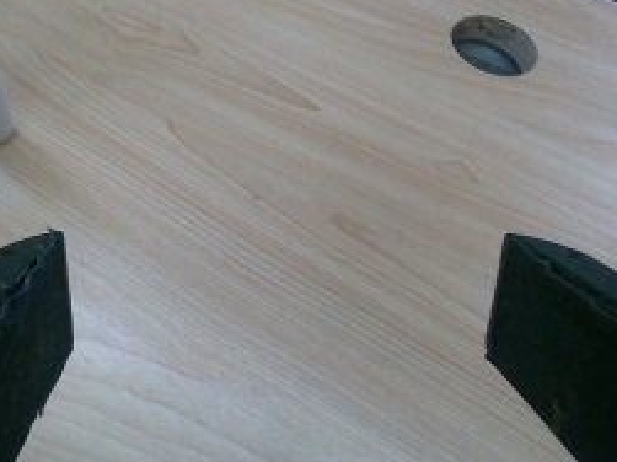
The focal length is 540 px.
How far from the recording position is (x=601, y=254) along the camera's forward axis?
260 mm

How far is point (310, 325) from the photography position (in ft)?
0.70

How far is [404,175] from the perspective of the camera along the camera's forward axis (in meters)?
0.26

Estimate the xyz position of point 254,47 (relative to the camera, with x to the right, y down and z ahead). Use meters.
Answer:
(-0.030, -0.098, 0.285)

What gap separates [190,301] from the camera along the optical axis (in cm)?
20.9

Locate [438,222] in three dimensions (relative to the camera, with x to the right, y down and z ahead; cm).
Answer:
(5.7, -0.4, 25.1)

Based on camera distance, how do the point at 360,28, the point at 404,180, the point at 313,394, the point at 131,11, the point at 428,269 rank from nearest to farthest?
the point at 313,394 < the point at 428,269 < the point at 404,180 < the point at 131,11 < the point at 360,28

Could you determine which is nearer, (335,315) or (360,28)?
(335,315)

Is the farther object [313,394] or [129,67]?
[129,67]

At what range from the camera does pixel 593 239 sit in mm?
263

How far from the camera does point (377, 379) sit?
0.21 meters

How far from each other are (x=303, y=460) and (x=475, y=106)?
199 mm

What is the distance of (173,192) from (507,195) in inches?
6.17

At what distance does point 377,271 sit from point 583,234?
102mm

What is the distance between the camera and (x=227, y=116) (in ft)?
0.85

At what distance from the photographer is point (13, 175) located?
0.723 ft

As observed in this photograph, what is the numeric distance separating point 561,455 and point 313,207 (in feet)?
0.44

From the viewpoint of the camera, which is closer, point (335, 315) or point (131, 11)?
point (335, 315)

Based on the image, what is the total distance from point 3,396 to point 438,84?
0.27 metres

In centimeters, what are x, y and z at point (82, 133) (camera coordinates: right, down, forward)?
(-10.6, -4.6, 23.7)

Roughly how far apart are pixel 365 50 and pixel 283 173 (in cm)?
9.8

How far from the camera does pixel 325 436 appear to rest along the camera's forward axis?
7.71 inches

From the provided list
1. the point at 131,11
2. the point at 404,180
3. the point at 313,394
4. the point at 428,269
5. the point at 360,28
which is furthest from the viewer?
the point at 360,28
